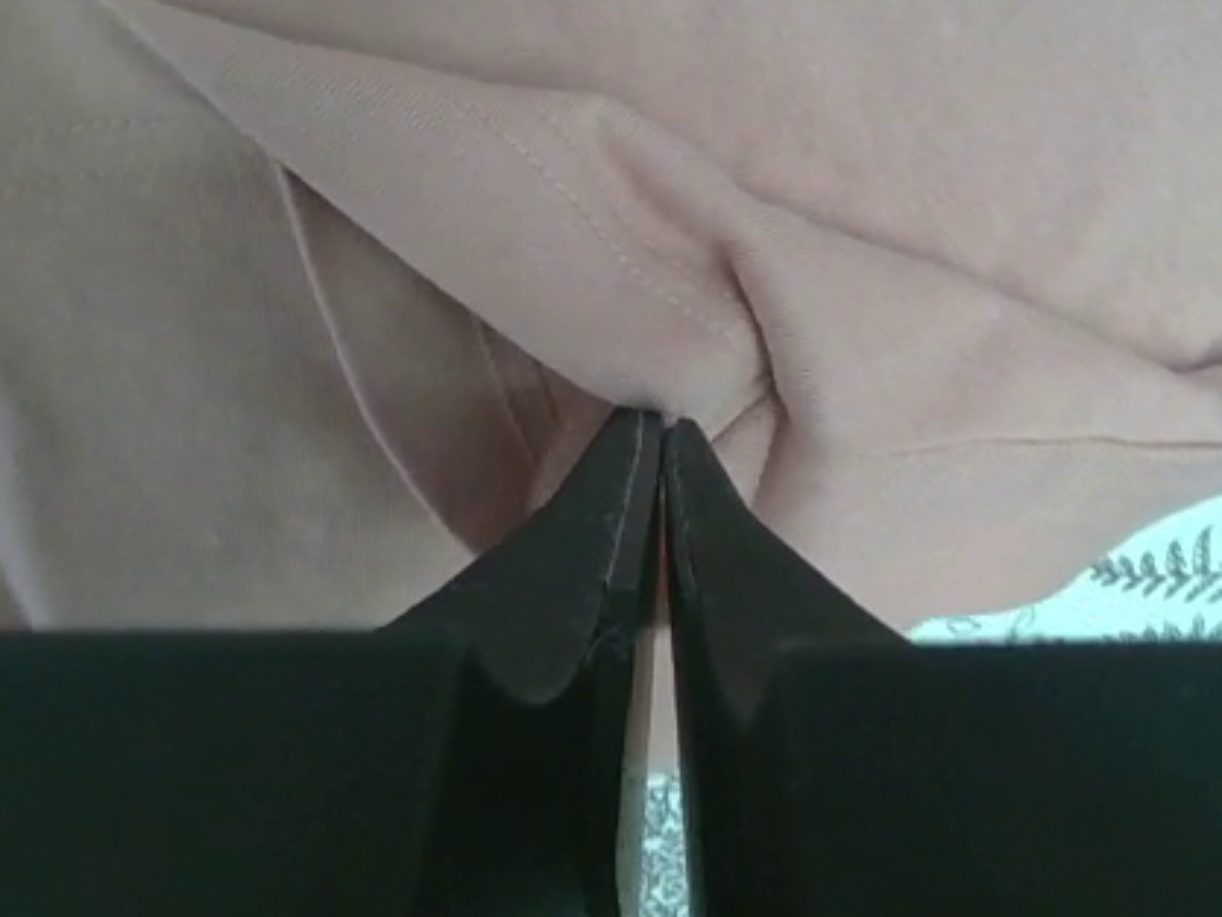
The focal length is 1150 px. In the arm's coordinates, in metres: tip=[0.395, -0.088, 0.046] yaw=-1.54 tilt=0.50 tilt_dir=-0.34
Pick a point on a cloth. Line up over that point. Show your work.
Cloth: pixel (997, 51)
Where the gripper would land: (642, 401)
Offset right in the picture ≈ 0.056 m
Offset up in the picture ≈ 0.041 m
Picture right, in the arm's axes = (cos(yaw), sin(yaw)) = (cos(-1.54), sin(-1.54)) = (0.031, -1.000)
Picture up, in the arm's axes = (-sin(yaw), cos(yaw)) = (1.000, 0.031)
Move = offset right × picture right + offset up × picture up = 0.056 × (0.031, -1.000) + 0.041 × (1.000, 0.031) = (0.043, -0.055) m
Goal = tip + move = (0.395, -0.088) + (0.043, -0.055) = (0.438, -0.143) m
Distance to move = √(0.043² + (-0.055)²) = 0.070 m
Already lined up (within 0.02 m)? 0.070 ≥ 0.02, so no
